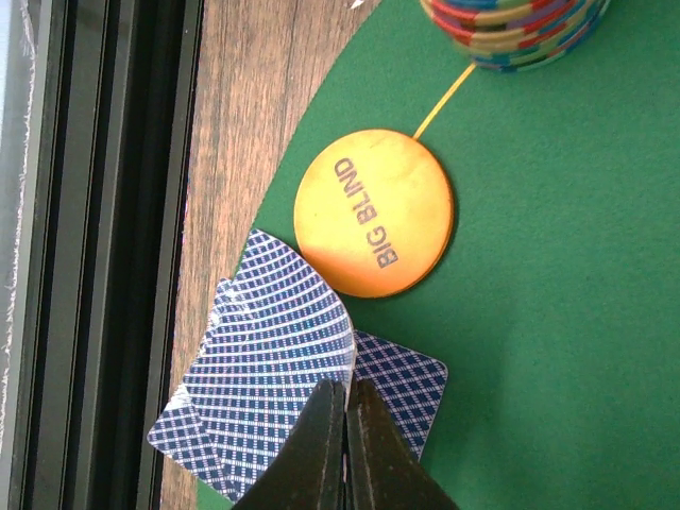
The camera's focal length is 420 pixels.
- What distance is the orange BIG BLIND disc at (374,201) from the camera at?
Options: 6 centimeters | 12 centimeters | 22 centimeters
- 12 centimeters
- How wide do my fingers need to spread to hold the orange BIG BLIND disc at (374,201)?
Options: 5 centimeters | 8 centimeters | 15 centimeters
- 5 centimeters
